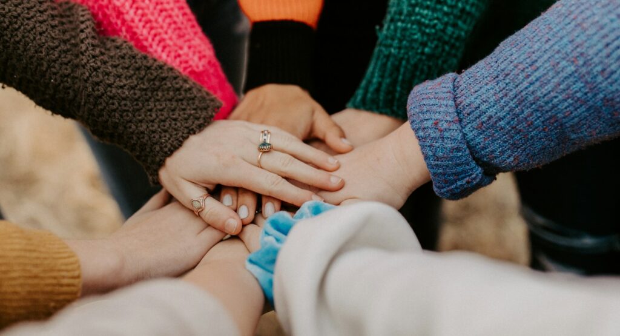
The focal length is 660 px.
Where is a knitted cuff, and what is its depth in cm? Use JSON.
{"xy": [444, 138], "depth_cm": 56.4}
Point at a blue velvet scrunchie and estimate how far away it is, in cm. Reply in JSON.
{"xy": [275, 243], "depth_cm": 53.8}
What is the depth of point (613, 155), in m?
0.780
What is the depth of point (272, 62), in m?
0.768
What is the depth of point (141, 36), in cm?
66.6
